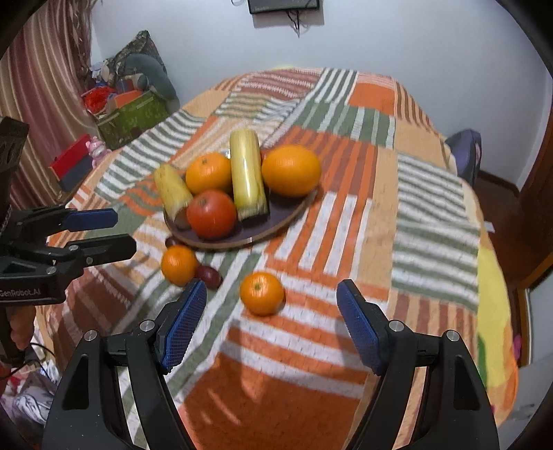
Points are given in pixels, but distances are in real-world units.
The distance separating pixel 211,402 and pixel 342,139 is roughly 16 in.
Pixel 174,131 lies at roughly 17 in from the camera.
Relative to the camera, pixel 342,139 sits at a depth of 14 in.
